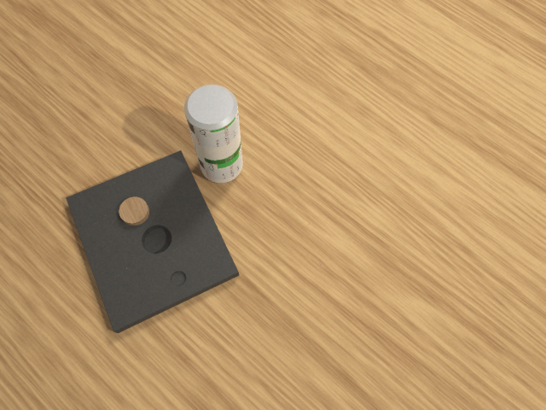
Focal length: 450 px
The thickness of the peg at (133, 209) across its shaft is 3 cm.
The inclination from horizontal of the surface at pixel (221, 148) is 90 deg.
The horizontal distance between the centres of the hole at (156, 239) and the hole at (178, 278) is 5 cm.
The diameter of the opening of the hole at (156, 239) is 3 cm.
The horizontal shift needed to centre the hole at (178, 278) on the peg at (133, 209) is 10 cm.
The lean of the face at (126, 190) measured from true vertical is 90 deg.
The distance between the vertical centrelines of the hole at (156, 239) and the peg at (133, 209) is 4 cm.
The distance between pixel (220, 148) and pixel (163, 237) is 13 cm.
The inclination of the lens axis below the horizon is 69 deg.
